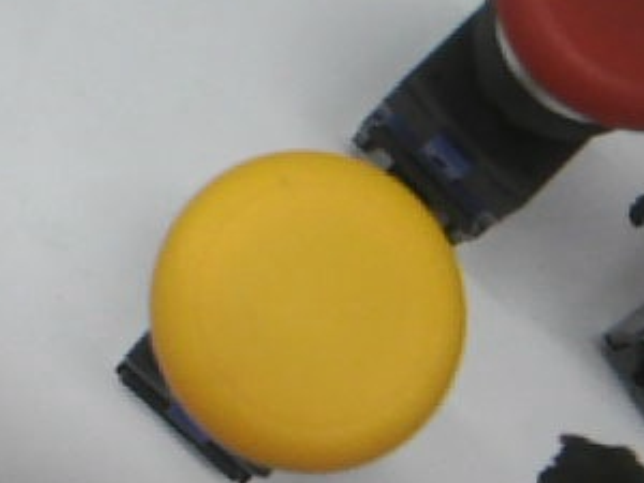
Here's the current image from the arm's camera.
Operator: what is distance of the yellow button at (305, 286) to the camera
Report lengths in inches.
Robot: 4.9 inches
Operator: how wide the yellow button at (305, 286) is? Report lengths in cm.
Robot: 3.8 centimetres
